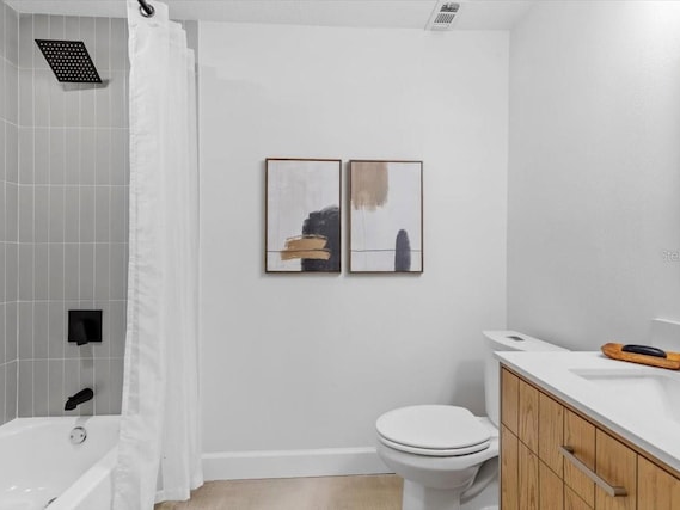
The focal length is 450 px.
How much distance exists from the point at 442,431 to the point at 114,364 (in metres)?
1.62

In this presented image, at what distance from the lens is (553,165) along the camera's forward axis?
1986mm

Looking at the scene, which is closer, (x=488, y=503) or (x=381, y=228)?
(x=488, y=503)

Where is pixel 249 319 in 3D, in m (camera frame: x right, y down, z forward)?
(-0.47, 0.34, 2.36)

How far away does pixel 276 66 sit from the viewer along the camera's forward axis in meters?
2.35

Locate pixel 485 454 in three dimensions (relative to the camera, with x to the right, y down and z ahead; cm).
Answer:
(55, 75, 171)

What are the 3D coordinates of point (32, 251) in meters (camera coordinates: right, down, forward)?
(-1.52, -0.02, 2.24)

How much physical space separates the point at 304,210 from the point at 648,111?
58.7 inches

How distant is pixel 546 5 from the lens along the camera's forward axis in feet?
6.75

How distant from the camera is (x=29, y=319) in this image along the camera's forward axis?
224 centimetres

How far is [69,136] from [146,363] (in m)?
1.28

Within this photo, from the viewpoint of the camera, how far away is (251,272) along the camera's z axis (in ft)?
7.73

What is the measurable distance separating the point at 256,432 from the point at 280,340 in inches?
19.3

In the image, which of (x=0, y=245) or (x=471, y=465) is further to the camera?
(x=0, y=245)

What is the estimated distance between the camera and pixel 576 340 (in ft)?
5.94

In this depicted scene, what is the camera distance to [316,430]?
239 centimetres

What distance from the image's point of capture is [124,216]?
2.28 m

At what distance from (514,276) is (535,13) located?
1.28 m

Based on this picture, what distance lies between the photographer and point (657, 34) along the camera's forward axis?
55.5 inches

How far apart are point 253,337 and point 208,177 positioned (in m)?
0.86

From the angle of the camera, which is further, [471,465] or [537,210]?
[537,210]
